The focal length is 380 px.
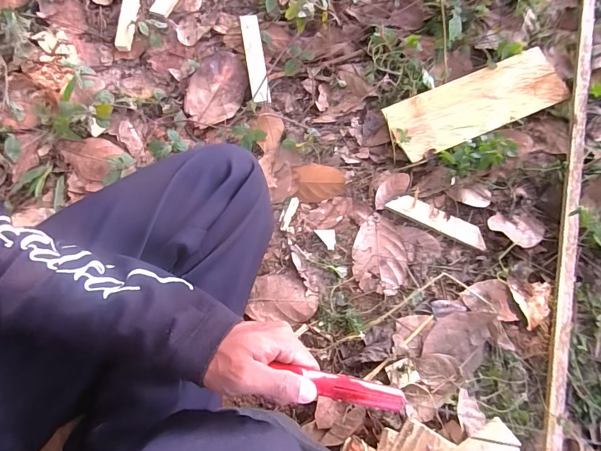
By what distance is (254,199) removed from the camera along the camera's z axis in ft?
1.50

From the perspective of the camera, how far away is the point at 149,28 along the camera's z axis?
0.70m

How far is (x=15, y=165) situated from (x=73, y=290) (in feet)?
1.44

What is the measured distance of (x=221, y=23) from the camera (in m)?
0.73

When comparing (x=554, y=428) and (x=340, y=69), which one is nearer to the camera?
(x=554, y=428)

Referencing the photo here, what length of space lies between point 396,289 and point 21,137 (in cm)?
66.1

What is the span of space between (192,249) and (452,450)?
0.35 m

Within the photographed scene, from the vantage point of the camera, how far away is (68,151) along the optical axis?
0.62 metres

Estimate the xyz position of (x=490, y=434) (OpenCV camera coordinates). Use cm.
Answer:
(20.2, 22.2, 39.8)

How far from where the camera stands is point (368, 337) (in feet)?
1.74

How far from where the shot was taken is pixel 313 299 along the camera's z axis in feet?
1.83

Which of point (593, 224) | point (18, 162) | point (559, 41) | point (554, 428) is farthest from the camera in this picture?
point (559, 41)

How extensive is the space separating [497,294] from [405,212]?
17.6 cm

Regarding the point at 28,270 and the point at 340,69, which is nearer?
the point at 28,270

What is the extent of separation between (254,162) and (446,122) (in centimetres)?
36.5

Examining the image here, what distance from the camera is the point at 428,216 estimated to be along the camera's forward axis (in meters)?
0.59

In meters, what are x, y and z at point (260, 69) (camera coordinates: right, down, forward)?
(-0.074, -0.286, 0.689)

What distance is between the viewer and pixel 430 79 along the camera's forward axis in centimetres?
63.7

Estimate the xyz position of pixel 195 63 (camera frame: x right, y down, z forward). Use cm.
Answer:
(-19.2, -29.6, 68.9)

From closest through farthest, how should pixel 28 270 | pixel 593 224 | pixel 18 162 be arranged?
pixel 28 270
pixel 593 224
pixel 18 162

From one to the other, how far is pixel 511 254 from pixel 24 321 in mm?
605

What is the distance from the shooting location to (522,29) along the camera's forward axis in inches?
28.03

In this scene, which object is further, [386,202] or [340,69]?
[340,69]
